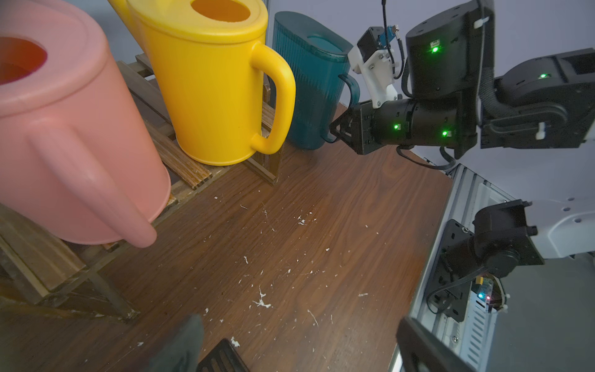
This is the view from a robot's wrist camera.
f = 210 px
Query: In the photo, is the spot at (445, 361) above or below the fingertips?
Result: below
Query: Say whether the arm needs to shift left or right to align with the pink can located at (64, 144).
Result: left
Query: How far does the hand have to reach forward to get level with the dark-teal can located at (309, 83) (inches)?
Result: roughly 14.1 inches
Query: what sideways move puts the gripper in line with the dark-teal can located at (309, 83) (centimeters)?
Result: right 2.2 centimeters
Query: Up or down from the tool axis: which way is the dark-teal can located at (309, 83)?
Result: up
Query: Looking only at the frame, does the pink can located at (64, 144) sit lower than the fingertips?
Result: no
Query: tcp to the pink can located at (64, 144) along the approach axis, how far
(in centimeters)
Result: roughly 3.5 centimeters
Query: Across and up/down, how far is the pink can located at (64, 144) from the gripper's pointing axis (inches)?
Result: left 4.3 inches; up 2.6 inches
